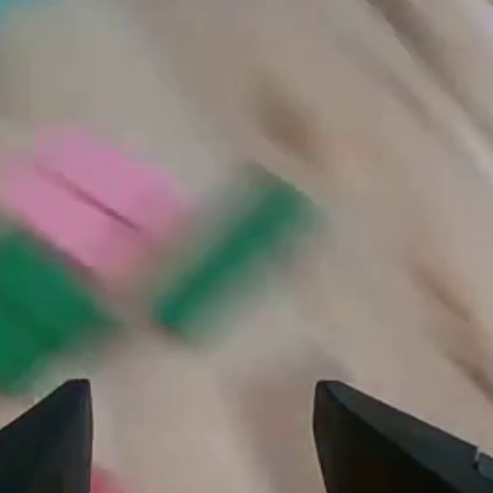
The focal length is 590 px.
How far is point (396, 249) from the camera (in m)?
0.219
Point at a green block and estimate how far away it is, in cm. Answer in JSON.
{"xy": [278, 212], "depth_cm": 24.0}
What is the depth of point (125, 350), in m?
0.229
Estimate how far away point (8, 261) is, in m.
0.259
